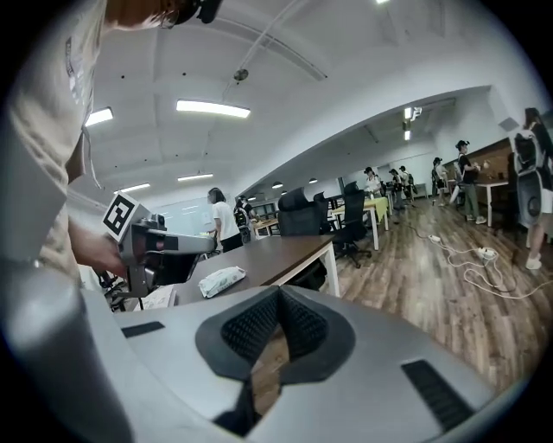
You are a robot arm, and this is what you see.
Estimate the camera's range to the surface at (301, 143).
2.67 m

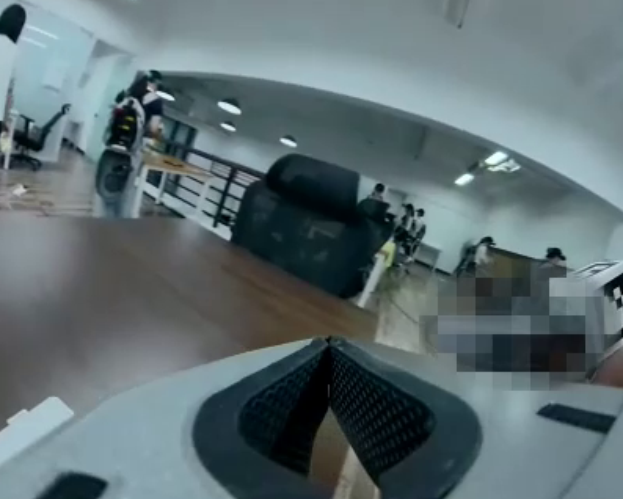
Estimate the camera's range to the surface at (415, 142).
4.71 m

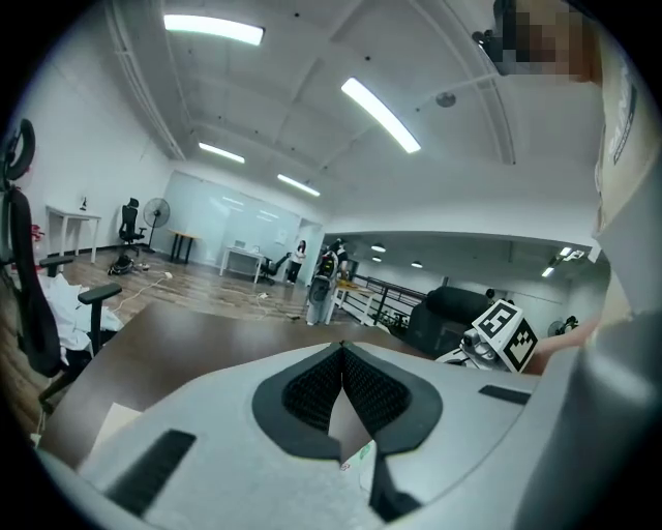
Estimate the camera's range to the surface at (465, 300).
0.68 m

